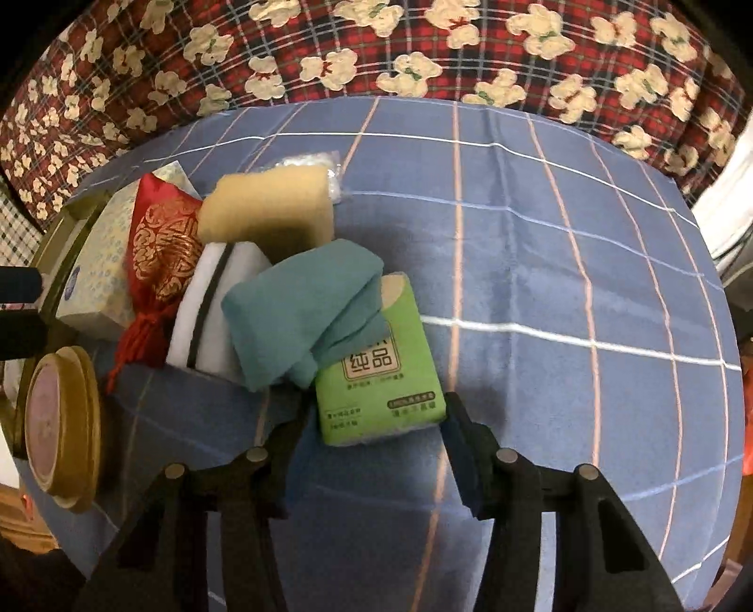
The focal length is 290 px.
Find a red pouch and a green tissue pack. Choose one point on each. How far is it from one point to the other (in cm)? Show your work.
Red pouch: at (160, 250), depth ~ 12.3 cm
Green tissue pack: at (377, 377), depth ~ 10.7 cm
Offset in the image plane ~ 13.6 cm
Depth offset = 12.3 - 10.7 = 1.6 cm
Straight-line distance = sqrt(offset in the image plane**2 + depth offset**2) = sqrt(13.6**2 + 1.6**2) = 13.7 cm
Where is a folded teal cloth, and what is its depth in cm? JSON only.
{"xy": [306, 311], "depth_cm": 10.0}
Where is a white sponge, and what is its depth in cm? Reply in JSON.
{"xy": [212, 306], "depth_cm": 9.7}
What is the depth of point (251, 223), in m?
0.114
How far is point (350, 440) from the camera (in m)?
0.101
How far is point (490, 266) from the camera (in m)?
0.159
